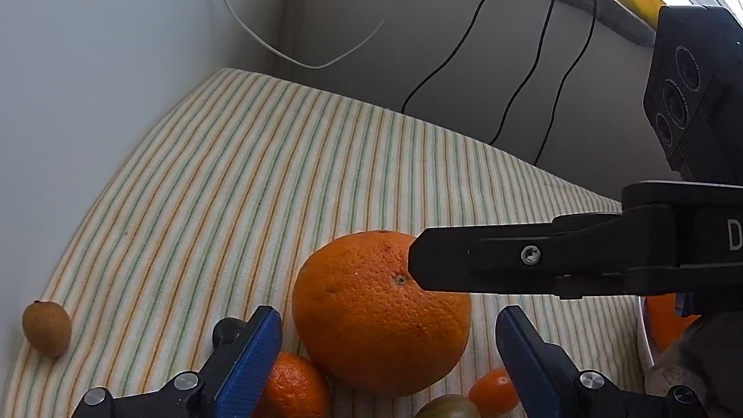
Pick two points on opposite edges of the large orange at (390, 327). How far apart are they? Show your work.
Physical span ≈ 7.0 cm
Endpoints: (316, 250), (440, 379)
Apparent span = √((440 - 316)² + (379 - 250)²) = 179 px
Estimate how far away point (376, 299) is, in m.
0.118
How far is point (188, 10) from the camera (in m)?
0.179
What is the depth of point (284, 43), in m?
0.405
